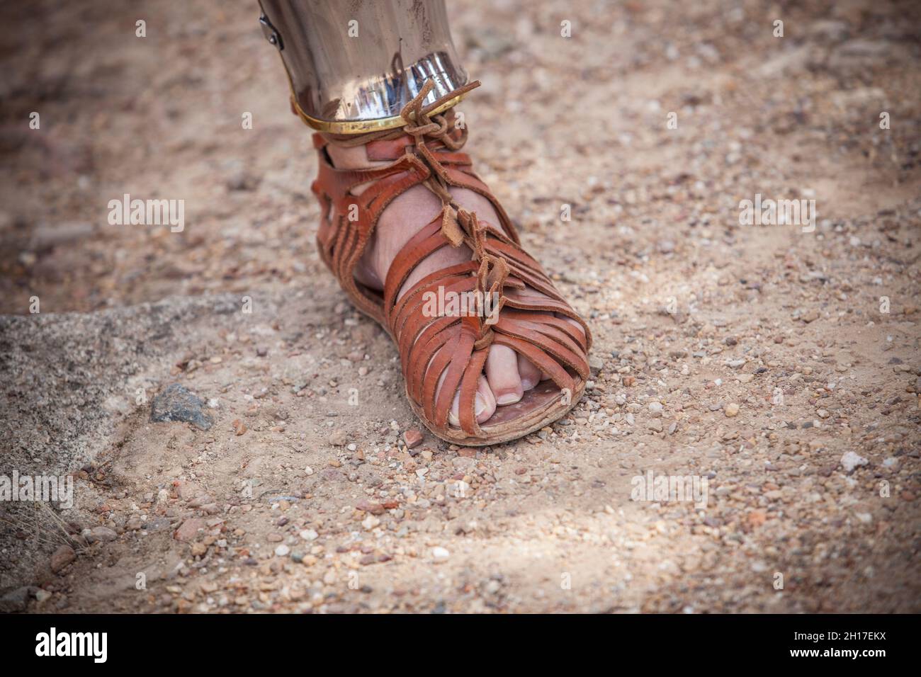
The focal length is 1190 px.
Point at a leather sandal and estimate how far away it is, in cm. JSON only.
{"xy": [467, 280], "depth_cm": 72.7}
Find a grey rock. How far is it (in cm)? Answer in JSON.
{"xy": [180, 407], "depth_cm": 77.1}
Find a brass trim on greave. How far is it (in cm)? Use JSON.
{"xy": [363, 122], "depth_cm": 74.0}
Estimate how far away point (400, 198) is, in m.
0.762
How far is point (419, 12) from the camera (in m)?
0.739
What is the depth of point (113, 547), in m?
0.688
